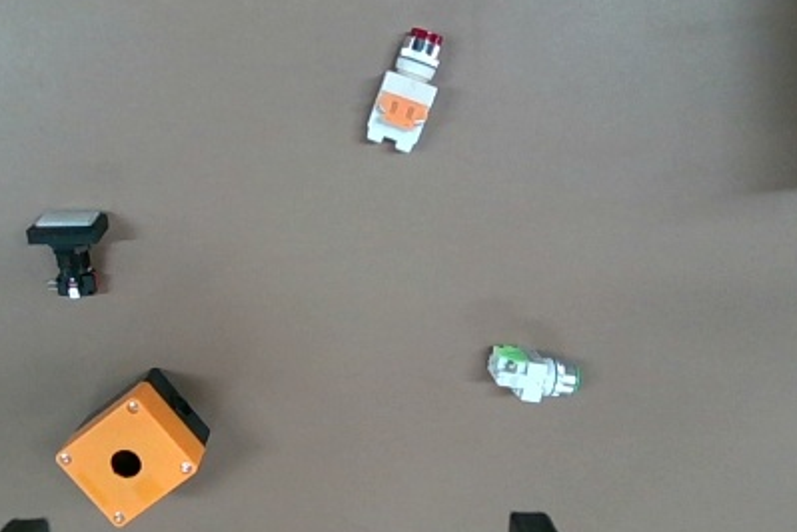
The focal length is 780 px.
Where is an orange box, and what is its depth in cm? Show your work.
Pixel: (142, 443)
Endpoints: (84, 493), (190, 408)
Span in pixels = sqrt((190 - 84)^2 + (493 - 408)^2) = 136 px
Real span ≈ 9.5 cm
Depth = focal length * real span / span in pixels = 780 * 9.5 / 136 = 54.5 cm
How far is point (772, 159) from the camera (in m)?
0.57
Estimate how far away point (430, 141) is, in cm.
56.7
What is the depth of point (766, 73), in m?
0.56
